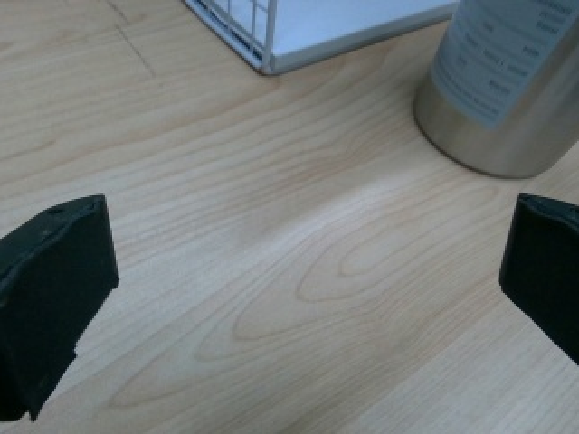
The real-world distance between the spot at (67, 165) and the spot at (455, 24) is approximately 19.6 centimetres.
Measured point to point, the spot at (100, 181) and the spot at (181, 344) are 8.7 centimetres apart.
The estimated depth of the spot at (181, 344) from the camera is 14.0 centimetres.
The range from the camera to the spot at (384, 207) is 19.1 centimetres.
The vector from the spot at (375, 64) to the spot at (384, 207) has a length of 12.1 centimetres.
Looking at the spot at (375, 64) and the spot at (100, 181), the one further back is the spot at (375, 64).
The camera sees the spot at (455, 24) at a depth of 19.1 centimetres.
